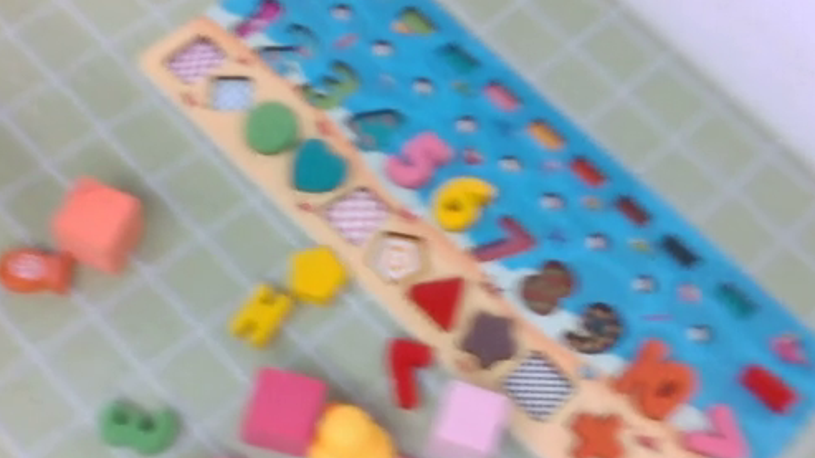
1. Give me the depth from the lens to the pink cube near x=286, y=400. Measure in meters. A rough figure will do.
0.53 meters.
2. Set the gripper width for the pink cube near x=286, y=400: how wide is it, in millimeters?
38 millimeters.
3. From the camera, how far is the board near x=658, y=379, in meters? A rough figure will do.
0.59 meters.
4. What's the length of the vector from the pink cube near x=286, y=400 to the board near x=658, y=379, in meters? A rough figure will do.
0.22 meters.
